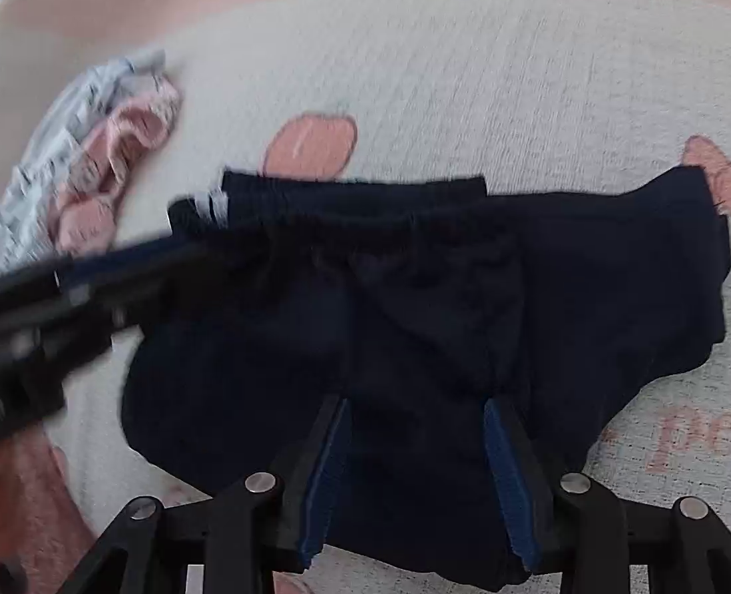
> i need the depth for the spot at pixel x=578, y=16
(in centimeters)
Depth: 15.2 cm.
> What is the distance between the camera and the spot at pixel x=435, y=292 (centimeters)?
That's 12.7 cm.
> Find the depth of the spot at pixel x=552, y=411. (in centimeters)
Estimated at 10.8 cm.
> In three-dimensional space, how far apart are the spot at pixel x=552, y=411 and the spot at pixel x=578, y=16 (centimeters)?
About 19.1 cm apart.
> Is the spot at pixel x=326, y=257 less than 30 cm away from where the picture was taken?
Yes.
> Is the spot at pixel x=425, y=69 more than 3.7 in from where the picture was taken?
Yes.
